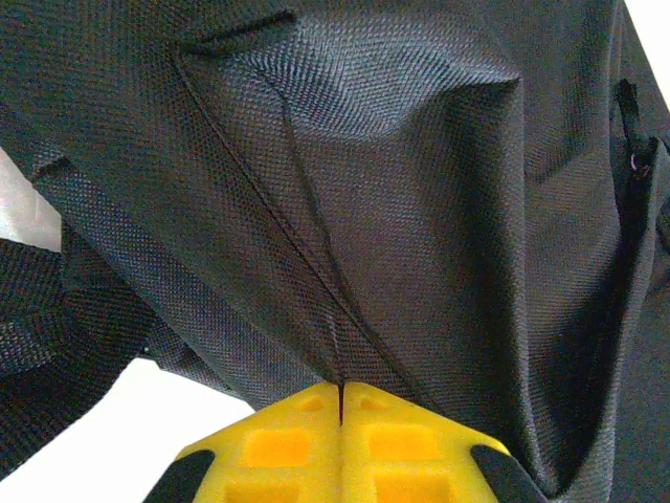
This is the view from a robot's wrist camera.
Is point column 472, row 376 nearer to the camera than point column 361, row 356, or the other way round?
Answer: Comparing point column 361, row 356 with point column 472, row 376, the nearer to the camera is point column 361, row 356.
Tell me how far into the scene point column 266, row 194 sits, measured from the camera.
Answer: The camera sees point column 266, row 194 at a depth of 9.7 cm.
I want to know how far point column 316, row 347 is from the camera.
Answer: The distance from the camera to point column 316, row 347 is 9.7 cm.
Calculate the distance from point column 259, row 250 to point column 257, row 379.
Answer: Going straight from point column 259, row 250 to point column 257, row 379 covers 3.5 cm.
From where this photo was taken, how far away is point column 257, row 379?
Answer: The distance from the camera to point column 257, row 379 comes out to 10.6 cm.
